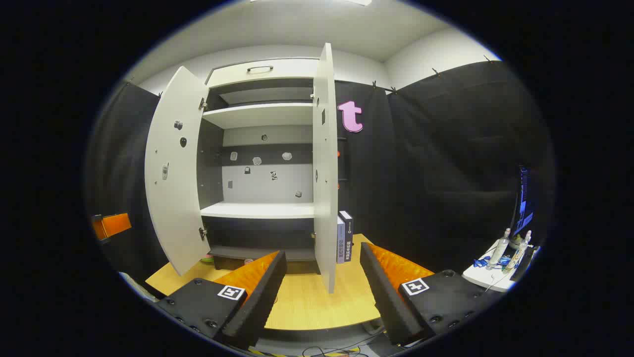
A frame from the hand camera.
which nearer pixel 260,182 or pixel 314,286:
pixel 314,286
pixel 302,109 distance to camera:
61 centimetres
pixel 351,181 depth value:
112 centimetres
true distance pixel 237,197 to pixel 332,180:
71 centimetres
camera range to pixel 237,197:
82 centimetres
